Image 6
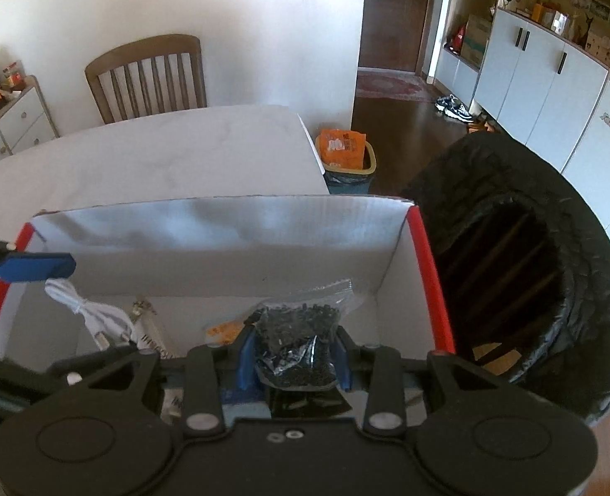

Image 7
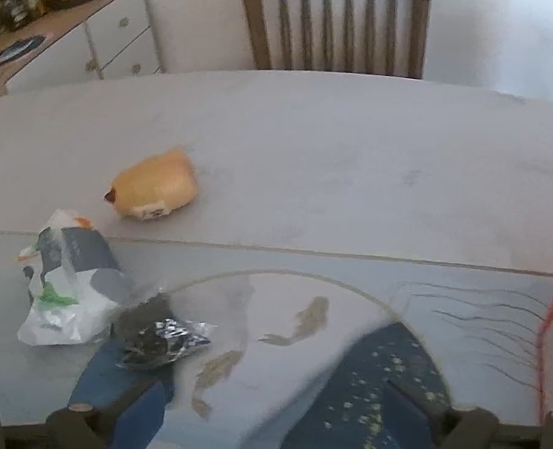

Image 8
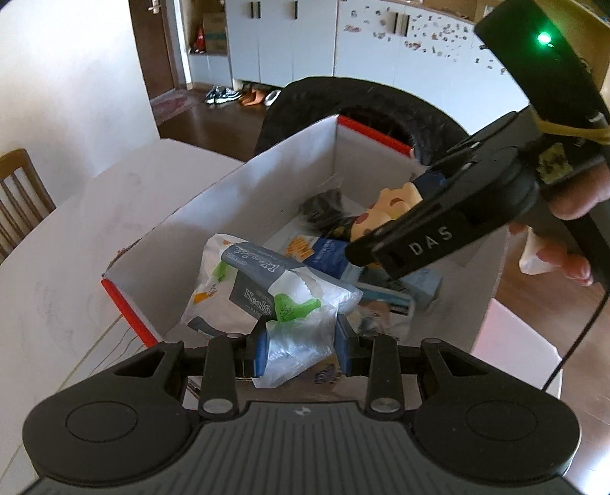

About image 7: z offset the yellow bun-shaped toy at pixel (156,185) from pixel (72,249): 57 millimeters
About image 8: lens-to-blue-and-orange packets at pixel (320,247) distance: 269 millimeters
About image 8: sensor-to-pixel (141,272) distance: 185 millimeters
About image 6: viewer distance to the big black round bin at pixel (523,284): 427 millimeters
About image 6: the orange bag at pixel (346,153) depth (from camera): 1124 millimeters
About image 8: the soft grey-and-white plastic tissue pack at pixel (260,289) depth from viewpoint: 139 millimeters
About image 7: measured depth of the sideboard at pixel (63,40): 822 millimeters
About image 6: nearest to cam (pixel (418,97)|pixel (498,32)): pixel (498,32)
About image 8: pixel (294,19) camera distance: 1462 millimeters
